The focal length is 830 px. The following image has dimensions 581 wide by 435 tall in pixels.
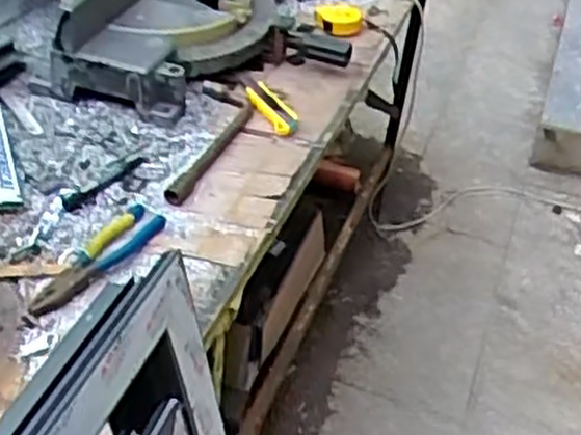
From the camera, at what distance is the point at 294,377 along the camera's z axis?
173.4 cm

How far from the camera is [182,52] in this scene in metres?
1.262

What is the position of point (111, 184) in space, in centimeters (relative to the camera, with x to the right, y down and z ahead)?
(-22.8, -4.2, 107.0)

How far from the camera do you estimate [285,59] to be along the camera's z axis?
132.0cm

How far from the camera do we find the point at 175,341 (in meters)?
0.652

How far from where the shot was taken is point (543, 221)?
7.429 feet

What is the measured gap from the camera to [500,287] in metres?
2.029

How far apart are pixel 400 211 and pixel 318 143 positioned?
1.136 m

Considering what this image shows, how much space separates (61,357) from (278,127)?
0.641 metres

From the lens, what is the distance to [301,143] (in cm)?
115.9

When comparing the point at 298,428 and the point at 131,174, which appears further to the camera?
the point at 298,428

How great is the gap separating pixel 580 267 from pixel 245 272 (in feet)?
4.516

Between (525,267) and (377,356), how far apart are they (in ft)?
1.695

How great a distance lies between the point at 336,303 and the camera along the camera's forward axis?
1950 mm

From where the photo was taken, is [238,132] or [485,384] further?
[485,384]

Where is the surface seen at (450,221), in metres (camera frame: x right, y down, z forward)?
(0.434, 0.011, 2.241)

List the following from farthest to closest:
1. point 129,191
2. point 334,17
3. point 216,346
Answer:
1. point 334,17
2. point 129,191
3. point 216,346

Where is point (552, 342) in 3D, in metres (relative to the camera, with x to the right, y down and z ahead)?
(0.592, 0.282, 1.861)

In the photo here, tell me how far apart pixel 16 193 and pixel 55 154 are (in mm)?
105

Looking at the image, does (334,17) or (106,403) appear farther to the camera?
(334,17)

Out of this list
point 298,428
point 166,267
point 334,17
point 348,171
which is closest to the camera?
point 166,267

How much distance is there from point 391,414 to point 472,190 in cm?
89.0

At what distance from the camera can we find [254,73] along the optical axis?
1.300 meters
